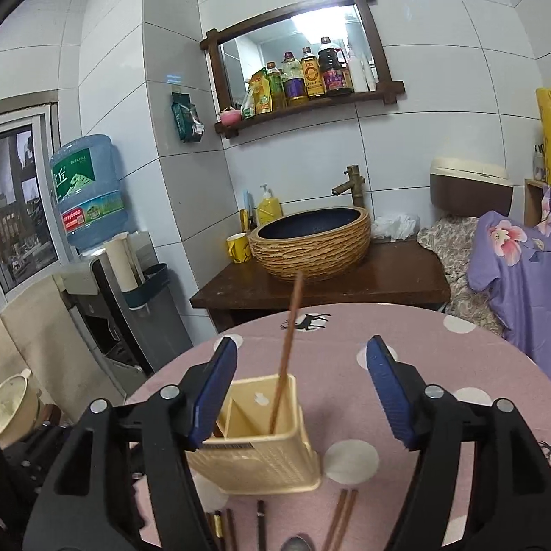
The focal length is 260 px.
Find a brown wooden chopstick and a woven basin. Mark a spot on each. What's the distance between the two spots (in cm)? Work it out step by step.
Brown wooden chopstick: pixel (344, 492), depth ≈ 22.1 cm
Woven basin: pixel (323, 242), depth ≈ 66.4 cm
Gap across the image ≈ 33.7 cm
Depth gap = 66.4 - 22.1 = 44.3 cm
Total distance = √(gap across the image² + depth gap²) = √(33.7² + 44.3²) = 55.7 cm
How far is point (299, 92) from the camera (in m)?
0.777
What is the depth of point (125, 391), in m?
0.930
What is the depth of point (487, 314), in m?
0.533
